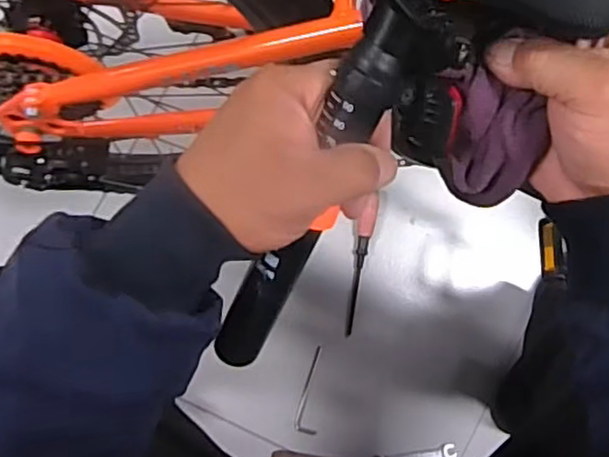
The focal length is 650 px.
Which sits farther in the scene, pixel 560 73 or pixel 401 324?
pixel 401 324

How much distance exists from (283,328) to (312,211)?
585mm

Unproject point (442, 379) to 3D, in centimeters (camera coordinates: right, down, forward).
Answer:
(20.2, 21.8, 90.2)

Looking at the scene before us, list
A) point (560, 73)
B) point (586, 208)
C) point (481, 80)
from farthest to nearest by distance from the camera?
point (586, 208) > point (481, 80) > point (560, 73)

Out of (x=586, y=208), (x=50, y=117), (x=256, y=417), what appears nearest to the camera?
(x=586, y=208)

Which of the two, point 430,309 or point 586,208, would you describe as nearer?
point 586,208

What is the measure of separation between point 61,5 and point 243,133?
405 millimetres

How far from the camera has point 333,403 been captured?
0.888 meters

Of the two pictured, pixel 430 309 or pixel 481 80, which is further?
pixel 430 309

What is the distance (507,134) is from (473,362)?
635 millimetres

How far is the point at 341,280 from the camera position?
89.6 centimetres

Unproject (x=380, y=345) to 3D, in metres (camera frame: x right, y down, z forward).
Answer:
(0.112, 0.166, 0.903)

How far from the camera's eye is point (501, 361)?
0.897 m

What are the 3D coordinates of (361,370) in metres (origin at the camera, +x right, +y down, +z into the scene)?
(0.084, 0.201, 0.897)

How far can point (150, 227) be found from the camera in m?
0.325

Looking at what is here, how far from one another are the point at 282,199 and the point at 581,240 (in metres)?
0.195

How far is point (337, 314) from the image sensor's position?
2.942ft

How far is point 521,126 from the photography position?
1.086 feet

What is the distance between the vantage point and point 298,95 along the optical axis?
1.036 feet

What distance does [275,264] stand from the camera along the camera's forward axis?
36.2 cm

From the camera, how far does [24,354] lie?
30.5 cm

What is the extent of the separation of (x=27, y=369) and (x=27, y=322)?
0.022m

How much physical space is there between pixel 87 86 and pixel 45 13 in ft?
0.421
